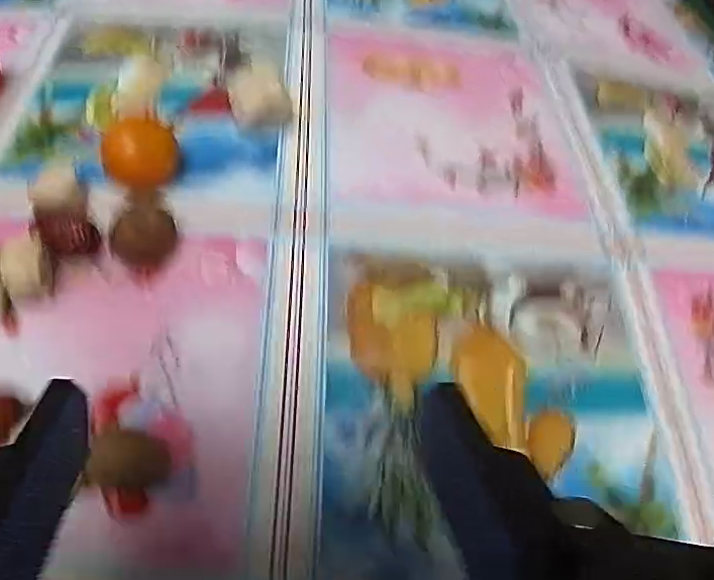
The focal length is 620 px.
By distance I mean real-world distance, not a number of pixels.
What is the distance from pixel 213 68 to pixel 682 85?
301 millimetres

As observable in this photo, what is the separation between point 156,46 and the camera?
295 millimetres

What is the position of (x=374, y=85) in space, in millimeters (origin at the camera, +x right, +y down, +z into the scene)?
(10, -101, 299)

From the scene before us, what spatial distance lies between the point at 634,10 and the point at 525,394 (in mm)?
357

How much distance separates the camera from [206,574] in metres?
0.159

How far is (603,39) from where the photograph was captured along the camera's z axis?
0.372 m

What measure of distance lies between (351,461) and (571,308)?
10.8cm

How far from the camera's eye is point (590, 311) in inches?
9.31

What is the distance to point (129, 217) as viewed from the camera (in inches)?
8.03

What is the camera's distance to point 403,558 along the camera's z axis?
17.1 centimetres

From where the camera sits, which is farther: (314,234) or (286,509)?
(314,234)

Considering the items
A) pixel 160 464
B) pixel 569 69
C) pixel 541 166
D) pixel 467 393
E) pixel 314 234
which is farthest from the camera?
pixel 569 69

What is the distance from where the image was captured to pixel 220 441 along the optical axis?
184 mm

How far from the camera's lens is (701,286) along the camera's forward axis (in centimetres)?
25.5

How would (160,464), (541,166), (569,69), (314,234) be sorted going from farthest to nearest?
(569,69) → (541,166) → (314,234) → (160,464)

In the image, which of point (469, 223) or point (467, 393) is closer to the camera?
point (467, 393)

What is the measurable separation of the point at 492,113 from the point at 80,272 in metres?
0.209

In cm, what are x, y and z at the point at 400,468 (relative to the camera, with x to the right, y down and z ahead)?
(1.5, 5.5, 18.9)

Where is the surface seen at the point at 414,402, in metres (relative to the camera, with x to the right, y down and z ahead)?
(0.020, 0.037, 0.203)

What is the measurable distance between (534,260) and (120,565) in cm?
18.9

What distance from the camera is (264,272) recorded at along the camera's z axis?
0.734ft

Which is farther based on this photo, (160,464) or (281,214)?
(281,214)

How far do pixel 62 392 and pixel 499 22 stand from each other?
1.147 feet
